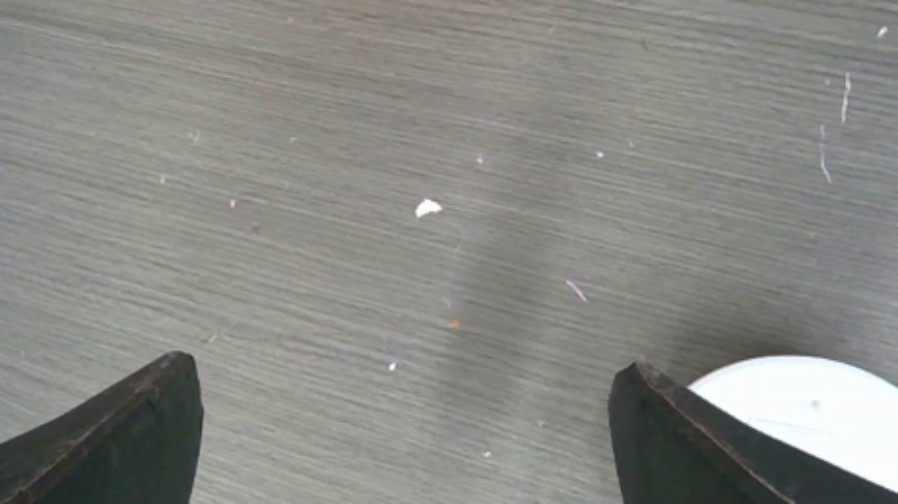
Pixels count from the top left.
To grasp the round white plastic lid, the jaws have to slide right.
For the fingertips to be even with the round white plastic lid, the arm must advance 46 mm.
